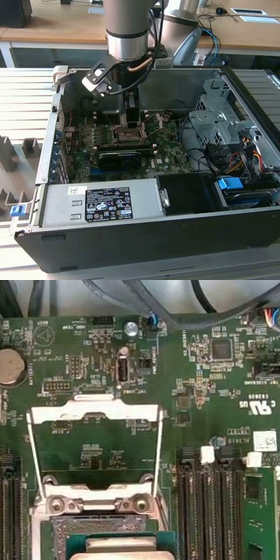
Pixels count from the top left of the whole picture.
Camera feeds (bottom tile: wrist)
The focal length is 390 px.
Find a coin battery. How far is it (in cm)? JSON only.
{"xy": [6, 367], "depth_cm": 21.8}
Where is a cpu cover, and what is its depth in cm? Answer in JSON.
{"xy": [94, 412], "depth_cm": 22.1}
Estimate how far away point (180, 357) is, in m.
0.22
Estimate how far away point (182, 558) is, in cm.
21.2
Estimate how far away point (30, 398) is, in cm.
22.3
